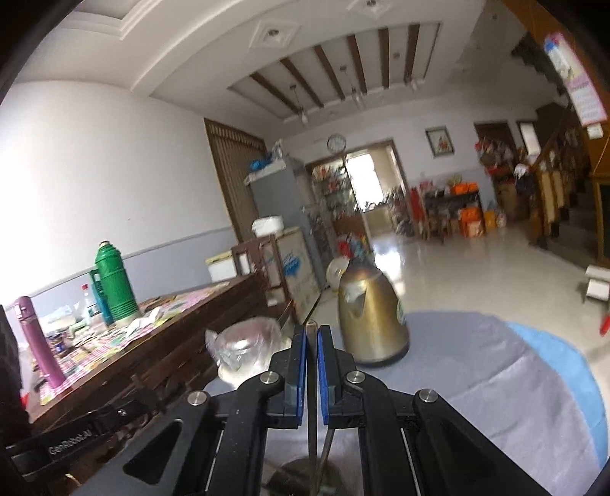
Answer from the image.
[request] What is the true 3D distance from point x=384, y=89 to point x=321, y=256 in m? No need to be exact.
[reply] 3.0 m
[request] Is the distance from the camera to point x=231, y=156 smaller than the distance from the camera to point x=345, y=250? Reply YES or NO.
[reply] YES
[request] Need to know if point x=350, y=240 is further from the camera than point x=321, y=256. Reply YES or NO.
[reply] YES
[request] Find which of point x=384, y=89 and point x=136, y=232 lies farther from the camera.
[reply] Point x=384, y=89
[request] Please tell me the depth of point x=178, y=161 as seen from the camera. Answer in m. No need to be exact.
[reply] 1.8 m
[request] Give an estimate of the distance between point x=136, y=232 and point x=345, y=250. Answer in m. No need to be exact.
[reply] 3.4 m
[request] Distance between point x=178, y=161 and point x=350, y=240 please
Answer in m. No need to be exact.
[reply] 3.1 m
